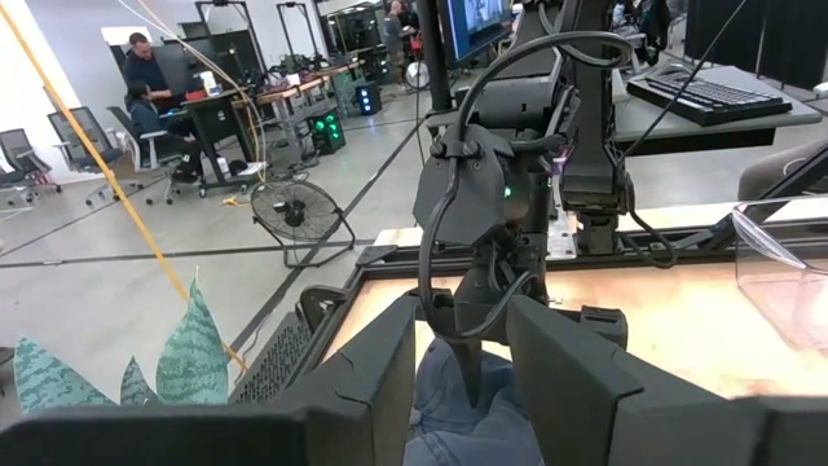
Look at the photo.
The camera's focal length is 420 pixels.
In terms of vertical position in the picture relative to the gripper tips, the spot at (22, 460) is further down.
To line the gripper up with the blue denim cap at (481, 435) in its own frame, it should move 1.8 inches right and 9.0 inches down.
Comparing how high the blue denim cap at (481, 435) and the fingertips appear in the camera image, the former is lower.
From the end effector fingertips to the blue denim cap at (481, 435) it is 11.7 inches.
